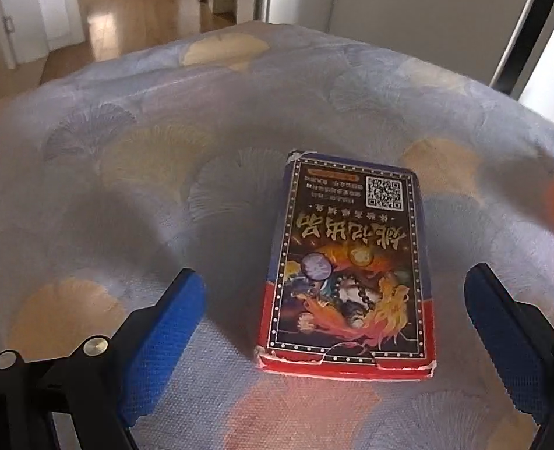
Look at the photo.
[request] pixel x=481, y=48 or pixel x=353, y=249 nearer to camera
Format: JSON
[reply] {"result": "pixel x=353, y=249"}
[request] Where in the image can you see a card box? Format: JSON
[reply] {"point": [351, 273]}
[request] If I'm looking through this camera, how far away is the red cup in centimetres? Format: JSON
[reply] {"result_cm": null}
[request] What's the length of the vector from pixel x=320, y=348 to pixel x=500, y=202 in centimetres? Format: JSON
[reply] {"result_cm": 12.6}
